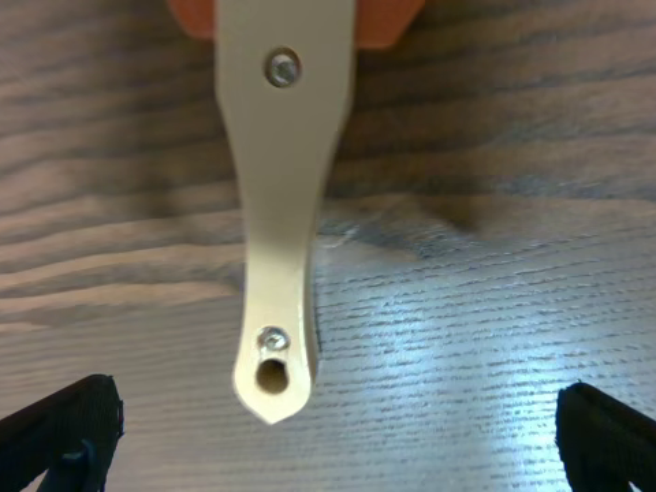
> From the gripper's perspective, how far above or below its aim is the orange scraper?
Move 70 mm up.
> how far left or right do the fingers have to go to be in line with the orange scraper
Close to 12 mm to the left.
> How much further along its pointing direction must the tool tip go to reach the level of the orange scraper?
Estimated 48 mm.
